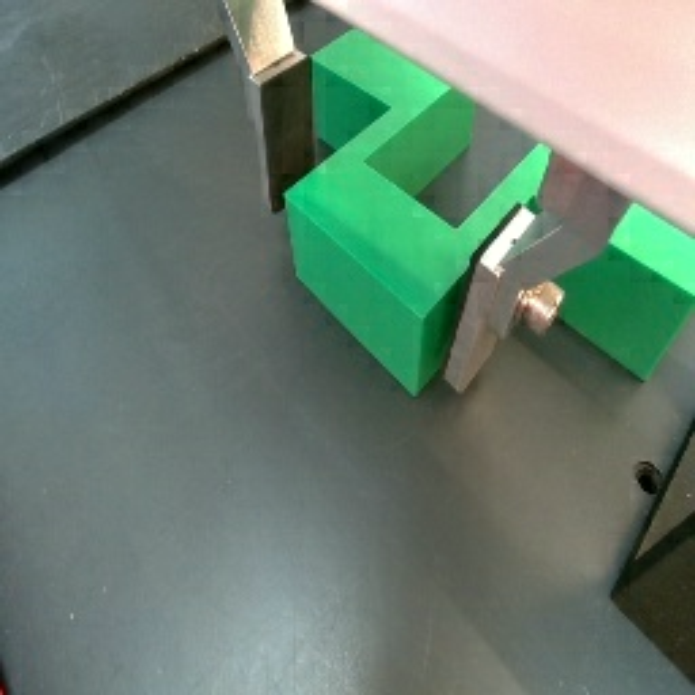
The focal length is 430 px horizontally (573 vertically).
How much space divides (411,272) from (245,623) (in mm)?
85

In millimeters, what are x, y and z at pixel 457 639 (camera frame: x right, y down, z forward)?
(30, 54, 106)

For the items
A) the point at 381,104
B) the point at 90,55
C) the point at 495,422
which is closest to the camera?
the point at 495,422

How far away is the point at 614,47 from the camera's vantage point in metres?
0.058

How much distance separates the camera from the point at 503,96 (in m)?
0.069

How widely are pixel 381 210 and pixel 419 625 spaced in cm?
9.2

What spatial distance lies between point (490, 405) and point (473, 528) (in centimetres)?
3.2

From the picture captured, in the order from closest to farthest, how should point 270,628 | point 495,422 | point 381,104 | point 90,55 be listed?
point 270,628 → point 495,422 → point 381,104 → point 90,55

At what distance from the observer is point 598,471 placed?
12.4 centimetres

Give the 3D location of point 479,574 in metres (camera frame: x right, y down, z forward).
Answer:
(0.037, 0.045, 0.113)

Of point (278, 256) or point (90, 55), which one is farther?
point (90, 55)

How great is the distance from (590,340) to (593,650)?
0.245ft

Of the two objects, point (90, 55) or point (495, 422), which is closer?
point (495, 422)

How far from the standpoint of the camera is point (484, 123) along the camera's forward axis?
0.209 m

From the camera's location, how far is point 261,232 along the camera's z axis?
181 millimetres

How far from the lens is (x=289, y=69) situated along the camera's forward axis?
5.87 inches

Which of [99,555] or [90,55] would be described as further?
[90,55]

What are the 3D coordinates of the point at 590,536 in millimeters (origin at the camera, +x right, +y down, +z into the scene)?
(69, 38, 115)

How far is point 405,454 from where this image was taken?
5.11 inches

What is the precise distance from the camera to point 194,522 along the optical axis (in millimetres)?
124

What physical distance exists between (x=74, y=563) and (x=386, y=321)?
105mm

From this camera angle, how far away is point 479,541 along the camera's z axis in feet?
0.383

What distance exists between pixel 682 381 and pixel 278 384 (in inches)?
5.18
